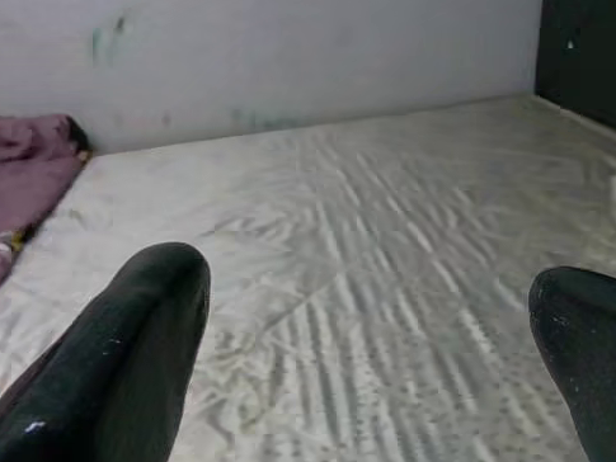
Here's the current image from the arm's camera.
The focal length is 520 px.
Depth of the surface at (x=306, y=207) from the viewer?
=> roughly 100.5 centimeters
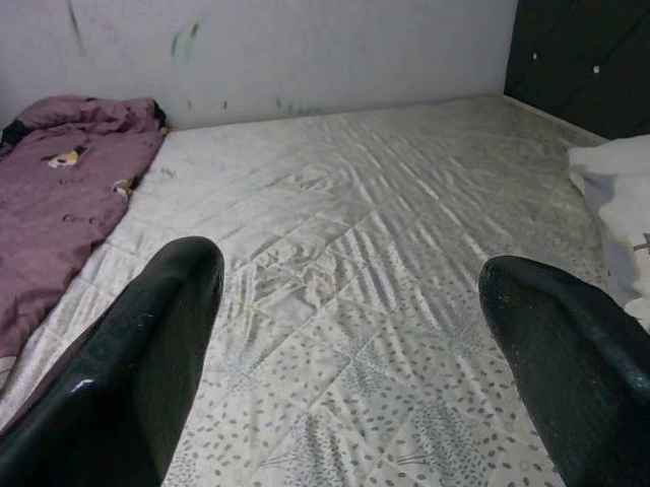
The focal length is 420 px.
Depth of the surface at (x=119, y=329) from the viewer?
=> roughly 6.4 centimeters
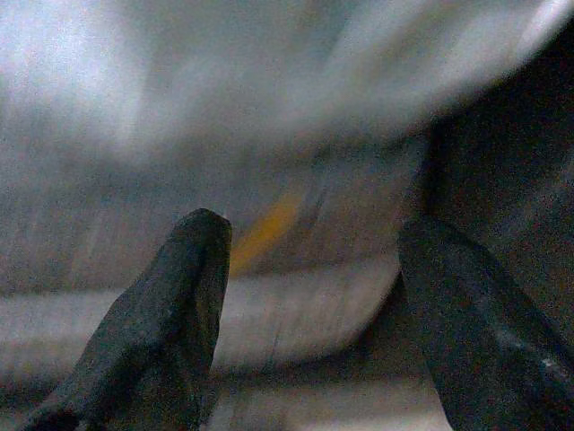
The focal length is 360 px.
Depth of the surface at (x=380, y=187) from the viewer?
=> roughly 17.2 centimeters
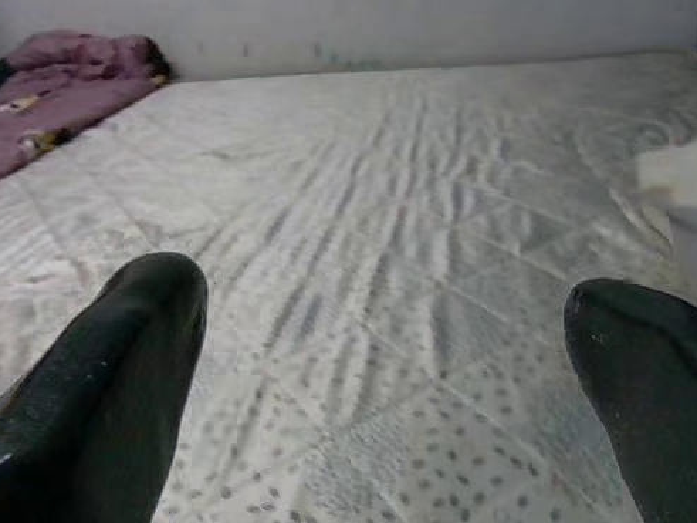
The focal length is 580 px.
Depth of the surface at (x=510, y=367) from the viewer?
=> roughly 46.3 centimeters
